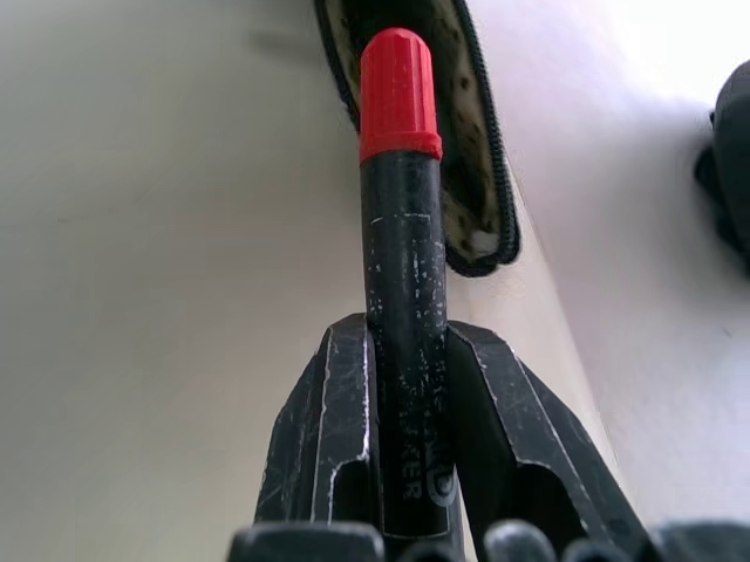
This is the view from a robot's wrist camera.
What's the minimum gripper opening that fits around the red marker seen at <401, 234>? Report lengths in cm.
1.6
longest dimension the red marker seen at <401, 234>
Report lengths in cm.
9.9
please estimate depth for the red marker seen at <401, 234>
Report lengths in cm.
8.9
